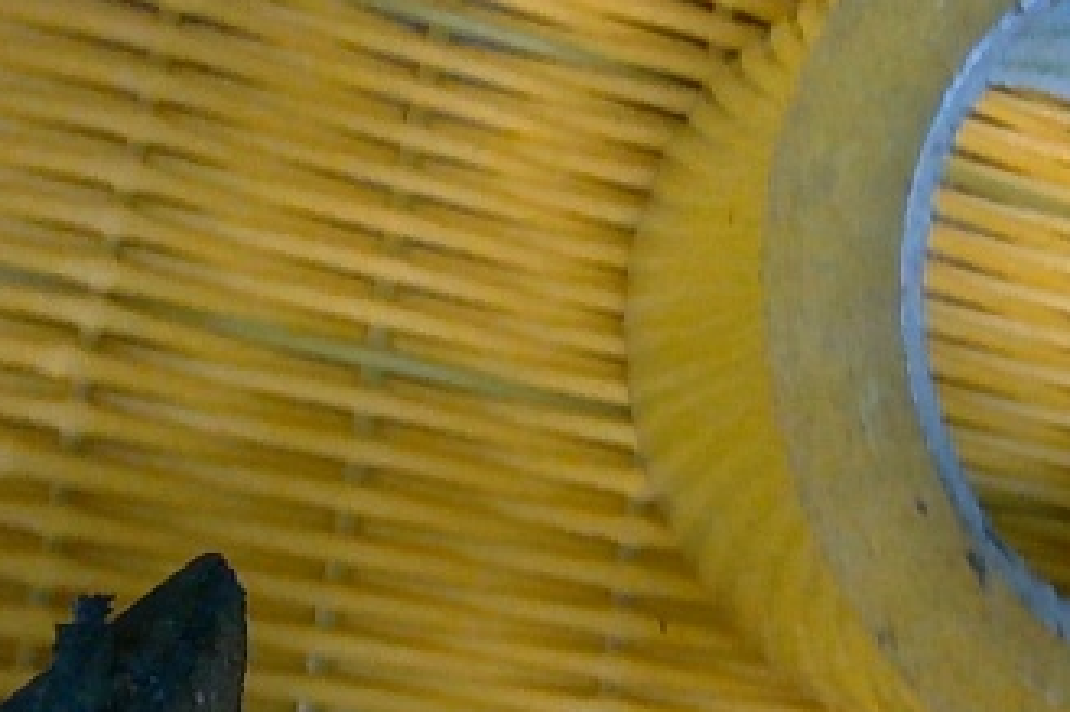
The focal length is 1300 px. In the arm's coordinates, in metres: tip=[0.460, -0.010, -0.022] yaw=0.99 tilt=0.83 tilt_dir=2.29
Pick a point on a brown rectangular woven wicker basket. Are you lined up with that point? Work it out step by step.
Brown rectangular woven wicker basket: pixel (144, 154)
Spot straight below the gripper: (579, 645)
Offset right in the image: about -0.057 m
Offset up in the image: about 0.054 m
Image right, in the arm's axes = (cos(yaw), sin(yaw)) = (cos(0.99), sin(0.99)) = (0.549, 0.836)
Image up, in the arm's axes = (-sin(yaw), cos(yaw)) = (-0.836, 0.549)
Move = offset right * image right + offset up * image up = -0.057 * (0.549, 0.836) + 0.054 * (-0.836, 0.549) = (-0.076, -0.018) m
New position = tip + move = (0.460, -0.010) + (-0.076, -0.018) = (0.384, -0.028) m
Length of the move = sqrt((-0.076)^2 + (-0.018)^2) = 0.078 m
Lined up (within 0.02 m)? 0.078 >= 0.02, so no
